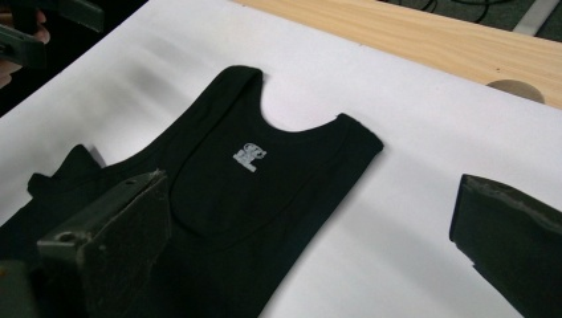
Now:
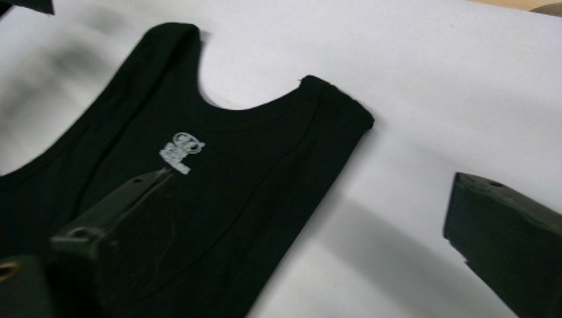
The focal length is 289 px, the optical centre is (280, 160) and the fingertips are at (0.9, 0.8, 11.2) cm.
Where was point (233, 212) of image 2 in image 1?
[287, 198]
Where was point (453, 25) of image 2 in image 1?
[438, 89]
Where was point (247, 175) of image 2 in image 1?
[297, 175]
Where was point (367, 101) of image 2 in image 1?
[380, 133]
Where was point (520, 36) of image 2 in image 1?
[479, 101]
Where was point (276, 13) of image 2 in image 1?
[318, 66]
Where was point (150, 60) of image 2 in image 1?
[226, 90]
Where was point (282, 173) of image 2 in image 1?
[322, 175]
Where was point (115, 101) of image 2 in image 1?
[198, 117]
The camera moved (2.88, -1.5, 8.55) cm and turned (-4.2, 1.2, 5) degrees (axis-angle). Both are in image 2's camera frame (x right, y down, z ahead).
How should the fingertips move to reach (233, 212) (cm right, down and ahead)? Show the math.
Match in image 1: (287, 198)
Lens distortion: small
Corrected for the turn = (287, 198) rotated by (4.2, -1.2, -5) degrees = (283, 176)
Shift in x = 283 - 233 = 50 px
Pixels from centre = 283 - 280 = 3 px
Depth = (focal length * move right - pixels from centre * move ahead) / shift = (289 * 2.88 - 3 * 8.55) / 50 = (832.32 - 25.65) / 50 = 806.67 / 50 = 16.1 cm
Right of the camera = (x - centre x) * depth / focal length = (233 - 280) * 16.1 / 289 = -2.6 cm
Down from the camera = (y - centre y) * depth / focal length = (212 - 160) * 16.1 / 289 = 2.9 cm
Offset = (right, down, depth) - fingertips = (-2.6, 2.9, 16.1) - (0.9, 0.8, 11.2) = (-3.5, 2.1, 4.9) cm
Between the fingers? no
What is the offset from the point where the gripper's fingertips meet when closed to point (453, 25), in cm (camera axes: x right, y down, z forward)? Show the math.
Match in image 1: (438, 89)
Lens distortion: small
Corrected for the turn = (438, 89) rotated by (4.2, -1.2, -5) degrees = (426, 53)
Shift in y = 53 - 25 = 28 px
Pixels from centre = 53 - 160 = -107 px
Depth = (focal length * move down - pixels from centre * move ahead) / shift = (289 * (-1.5) - (-107) * 8.55) / 28 = (-433.5 - (-914.85)) / 28 = 481.35 / 28 = 17.2 cm
Right of the camera: about 10.5 cm
Down from the camera: about -8.1 cm
Offset = (right, down, depth) - fingertips = (10.5, -8.1, 17.2) - (0.9, 0.8, 11.2) = (9.6, -8.9, 6.0) cm
Between the fingers? no
